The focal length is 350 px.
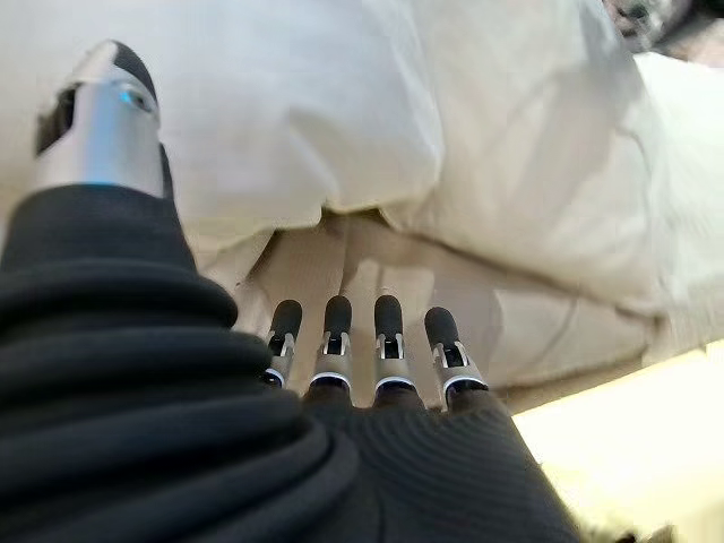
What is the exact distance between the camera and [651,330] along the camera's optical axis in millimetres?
336

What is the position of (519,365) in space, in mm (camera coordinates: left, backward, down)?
(-154, -304, 99)

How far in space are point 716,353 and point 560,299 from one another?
0.218 m

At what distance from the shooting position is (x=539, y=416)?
32.9 cm

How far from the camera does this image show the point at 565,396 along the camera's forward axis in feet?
1.099

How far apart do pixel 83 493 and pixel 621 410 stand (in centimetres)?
44.7

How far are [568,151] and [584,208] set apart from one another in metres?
0.049

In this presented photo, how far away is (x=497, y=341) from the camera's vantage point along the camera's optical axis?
0.296 m

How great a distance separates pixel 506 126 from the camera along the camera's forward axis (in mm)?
254

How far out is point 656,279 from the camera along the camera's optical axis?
336 millimetres

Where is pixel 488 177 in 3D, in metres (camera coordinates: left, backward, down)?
(-0.108, -0.259, -0.051)

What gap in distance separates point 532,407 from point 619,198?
0.641 feet

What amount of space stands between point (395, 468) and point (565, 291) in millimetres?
312

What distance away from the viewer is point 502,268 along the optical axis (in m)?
0.299

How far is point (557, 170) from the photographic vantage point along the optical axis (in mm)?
275

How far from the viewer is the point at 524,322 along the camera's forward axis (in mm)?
302

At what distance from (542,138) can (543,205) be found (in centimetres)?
4.9

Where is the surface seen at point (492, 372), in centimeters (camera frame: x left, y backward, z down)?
(-12.9, -30.0, 10.3)
